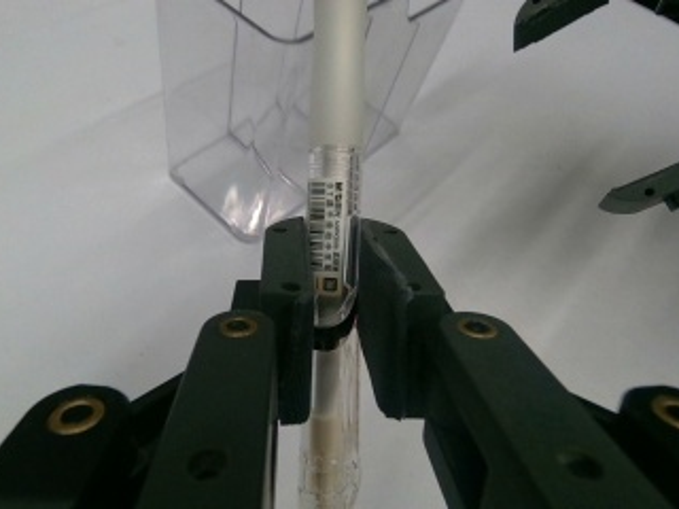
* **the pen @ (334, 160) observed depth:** 8.6 cm.
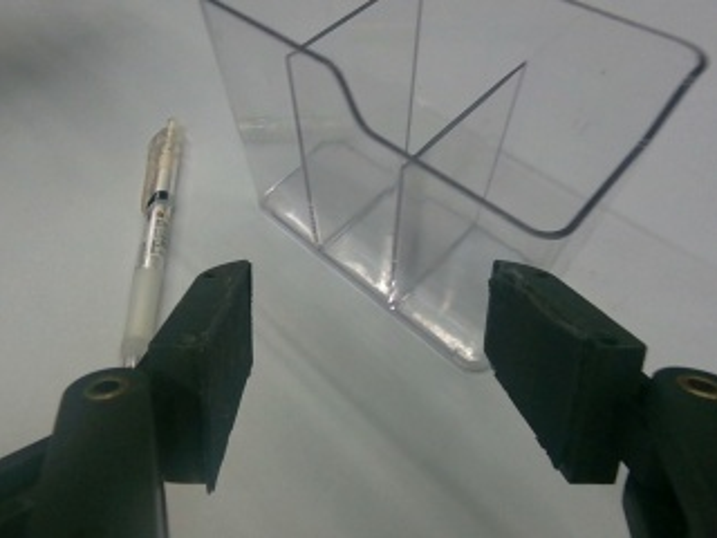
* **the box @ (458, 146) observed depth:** 24.8 cm.
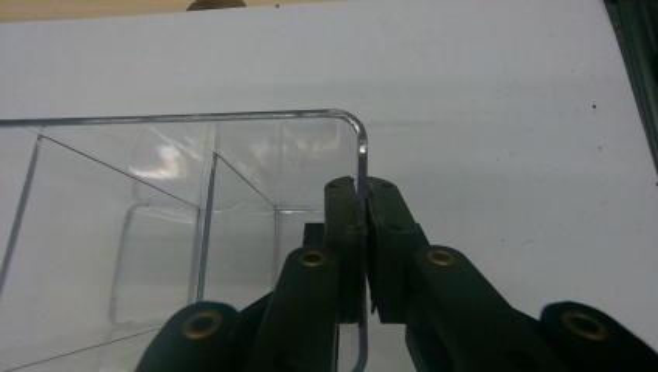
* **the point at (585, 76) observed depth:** 18.6 cm.
